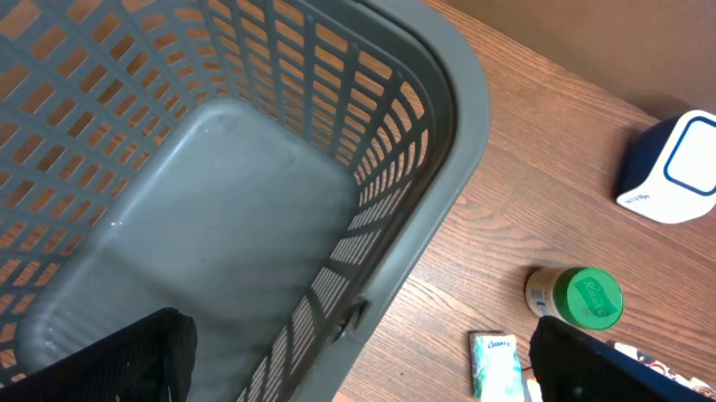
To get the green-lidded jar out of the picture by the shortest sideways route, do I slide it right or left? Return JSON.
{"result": "right"}
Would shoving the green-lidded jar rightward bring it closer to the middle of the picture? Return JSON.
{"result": "no"}
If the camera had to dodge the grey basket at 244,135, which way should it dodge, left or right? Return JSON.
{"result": "right"}
